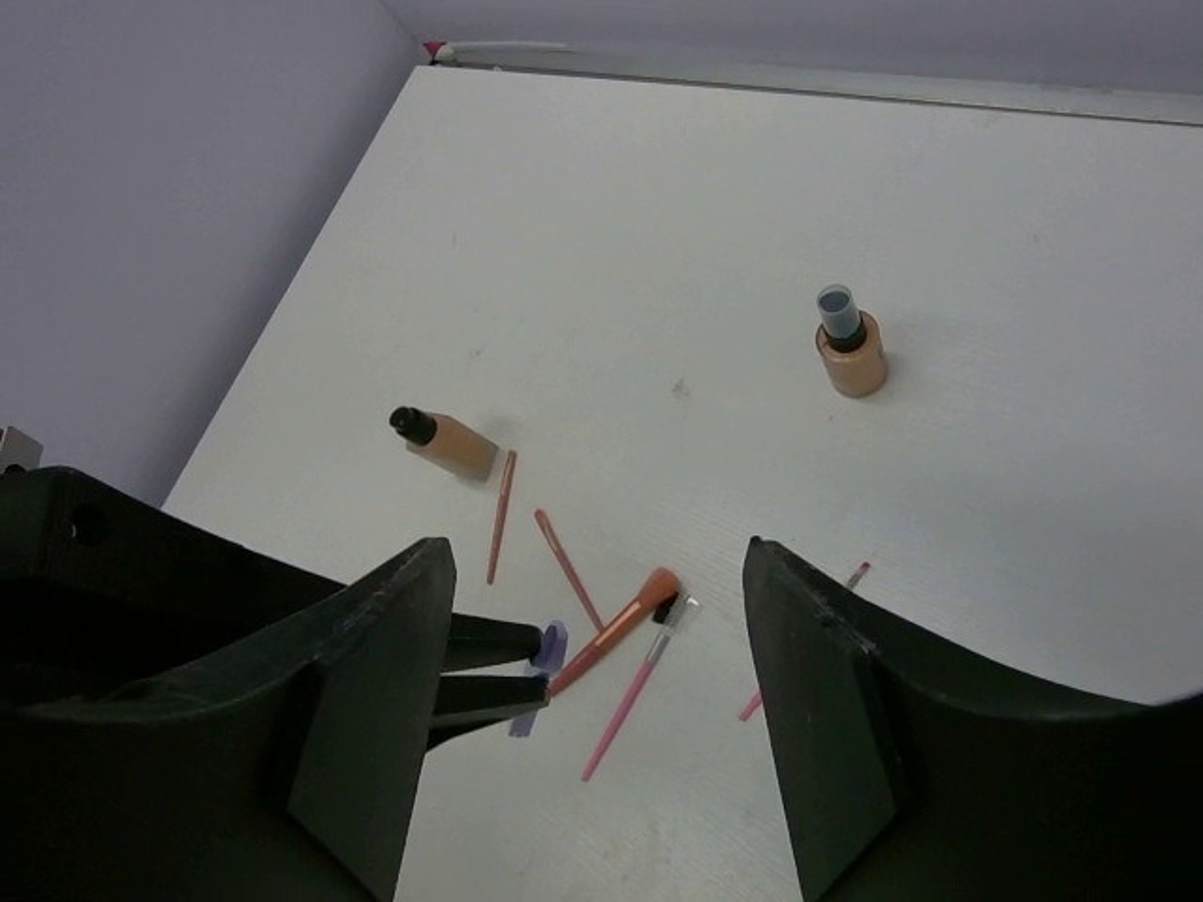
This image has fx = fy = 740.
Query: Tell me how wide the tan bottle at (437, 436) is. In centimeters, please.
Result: About 3.4 cm
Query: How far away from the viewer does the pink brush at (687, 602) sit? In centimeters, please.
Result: About 47.4 cm
